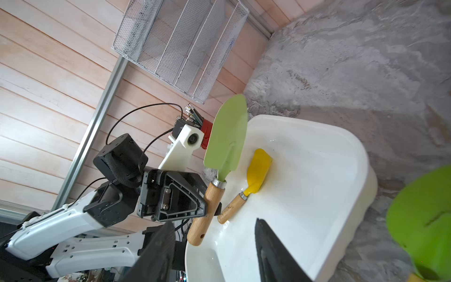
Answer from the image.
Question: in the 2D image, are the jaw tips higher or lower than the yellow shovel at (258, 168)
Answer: The jaw tips are lower in the 2D image.

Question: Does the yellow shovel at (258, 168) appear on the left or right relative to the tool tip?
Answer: Hmm, right.

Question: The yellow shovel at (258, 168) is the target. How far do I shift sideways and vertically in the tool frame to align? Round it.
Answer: The gripper should go 0.09 m to the right and 0.11 m down.

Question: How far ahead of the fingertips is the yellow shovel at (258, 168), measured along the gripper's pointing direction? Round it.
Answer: Estimated 0.21 m.

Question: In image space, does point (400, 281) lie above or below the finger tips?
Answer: In the photo, point (400, 281) is below the finger tips.

